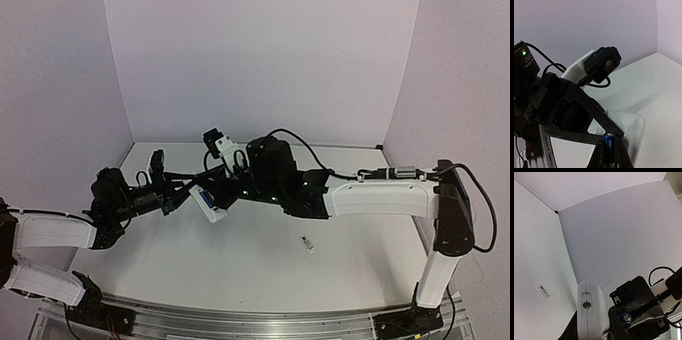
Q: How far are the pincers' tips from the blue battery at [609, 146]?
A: 1.0 cm
